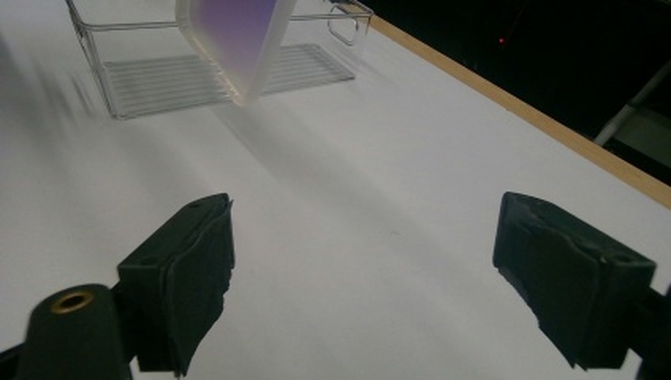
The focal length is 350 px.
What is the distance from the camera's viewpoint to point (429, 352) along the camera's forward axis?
0.616ft

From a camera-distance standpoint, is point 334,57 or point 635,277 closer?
point 635,277

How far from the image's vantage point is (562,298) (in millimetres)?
72

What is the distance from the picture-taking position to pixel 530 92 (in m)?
1.523

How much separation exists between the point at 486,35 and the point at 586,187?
62.57 inches

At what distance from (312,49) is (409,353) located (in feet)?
1.197

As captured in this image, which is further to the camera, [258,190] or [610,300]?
[258,190]

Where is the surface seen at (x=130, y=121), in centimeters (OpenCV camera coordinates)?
(-16.4, -5.5, 27.5)

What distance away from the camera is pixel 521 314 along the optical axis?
215mm

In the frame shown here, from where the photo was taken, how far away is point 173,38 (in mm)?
380

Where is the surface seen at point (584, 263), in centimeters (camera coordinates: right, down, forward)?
(4.8, 1.4, 6.6)

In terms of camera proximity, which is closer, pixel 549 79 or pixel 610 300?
pixel 610 300

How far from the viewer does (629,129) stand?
130.0 centimetres

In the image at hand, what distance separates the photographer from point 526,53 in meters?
1.545

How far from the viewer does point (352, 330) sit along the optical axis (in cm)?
18.9

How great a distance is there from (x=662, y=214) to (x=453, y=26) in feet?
5.198

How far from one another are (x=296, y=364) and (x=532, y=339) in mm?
141

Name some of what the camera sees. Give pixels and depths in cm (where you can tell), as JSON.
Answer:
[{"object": "case", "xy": [239, 38]}, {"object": "tray", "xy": [197, 81], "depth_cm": 33.1}]
